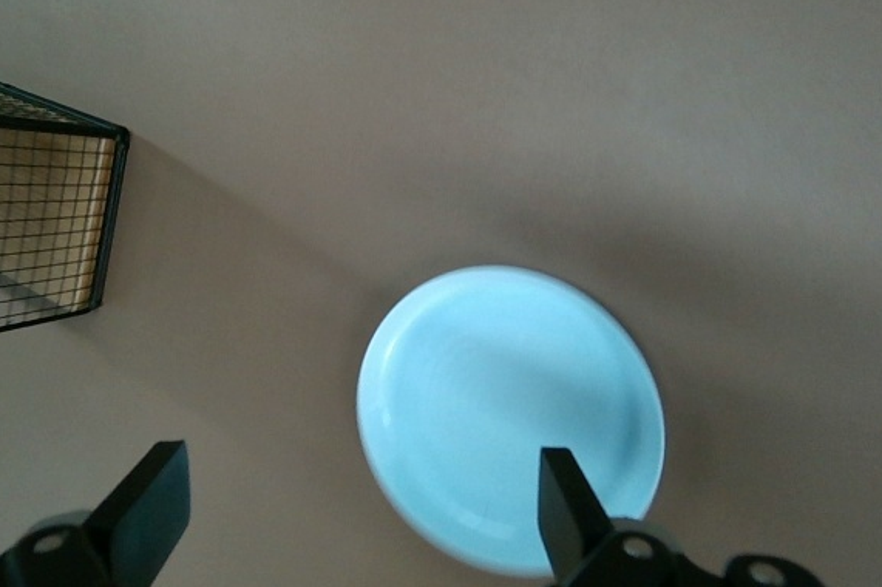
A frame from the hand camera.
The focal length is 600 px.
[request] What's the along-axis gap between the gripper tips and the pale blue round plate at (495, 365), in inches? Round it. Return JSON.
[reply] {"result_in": 8}
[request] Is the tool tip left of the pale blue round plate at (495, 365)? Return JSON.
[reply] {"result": true}
